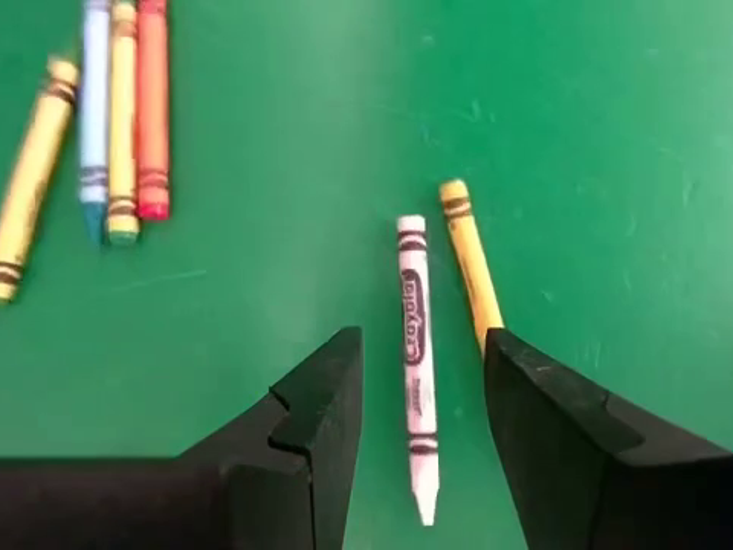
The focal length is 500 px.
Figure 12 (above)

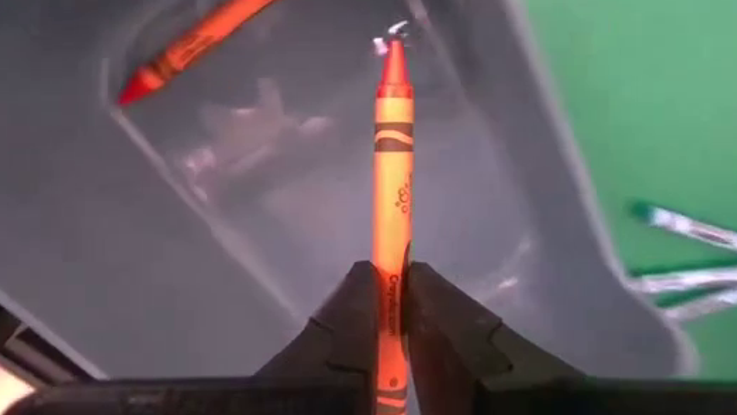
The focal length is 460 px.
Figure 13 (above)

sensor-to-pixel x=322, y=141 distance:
17.8 centimetres
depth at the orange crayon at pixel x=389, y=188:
9.7 centimetres
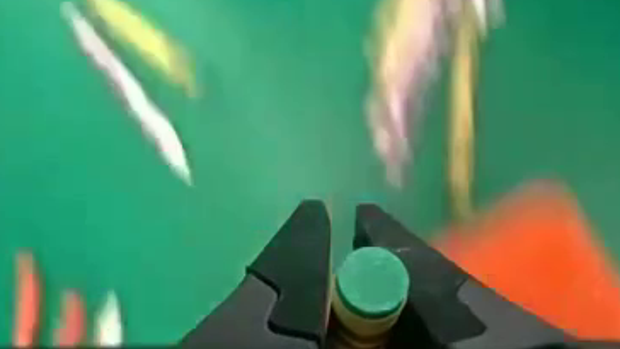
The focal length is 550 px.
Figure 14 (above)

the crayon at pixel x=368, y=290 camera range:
7.2 centimetres
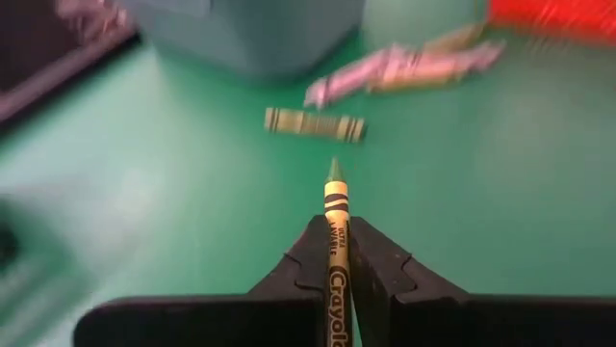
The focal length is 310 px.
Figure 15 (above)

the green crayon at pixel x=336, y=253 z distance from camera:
7.7 centimetres
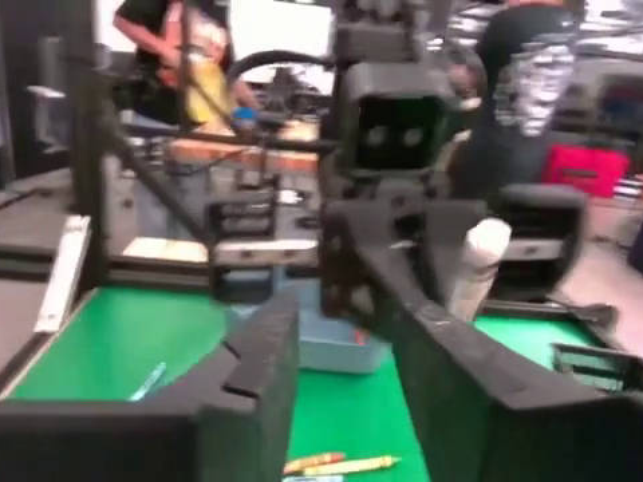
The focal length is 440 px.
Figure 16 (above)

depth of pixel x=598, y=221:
441.9 centimetres
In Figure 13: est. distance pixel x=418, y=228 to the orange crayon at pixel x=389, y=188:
10.6 centimetres
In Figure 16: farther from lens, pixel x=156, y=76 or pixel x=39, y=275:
Pixel x=156, y=76
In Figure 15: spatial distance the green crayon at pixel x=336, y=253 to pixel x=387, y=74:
21.7 centimetres
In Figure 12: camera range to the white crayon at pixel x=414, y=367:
14.8 centimetres
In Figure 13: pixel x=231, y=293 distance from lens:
18.3 centimetres
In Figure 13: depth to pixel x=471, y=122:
18.2 centimetres
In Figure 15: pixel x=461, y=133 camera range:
21.6 centimetres
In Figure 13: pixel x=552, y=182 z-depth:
17.0 centimetres
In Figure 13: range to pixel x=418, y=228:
20.1 centimetres
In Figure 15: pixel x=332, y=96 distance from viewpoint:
25.3 centimetres
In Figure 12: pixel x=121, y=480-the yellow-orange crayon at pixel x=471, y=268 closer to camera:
Pixel x=121, y=480
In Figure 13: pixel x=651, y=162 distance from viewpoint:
20.4 centimetres
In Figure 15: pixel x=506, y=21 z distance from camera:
28.2 centimetres
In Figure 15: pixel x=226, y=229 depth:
19.7 centimetres
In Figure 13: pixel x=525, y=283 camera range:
22.9 centimetres
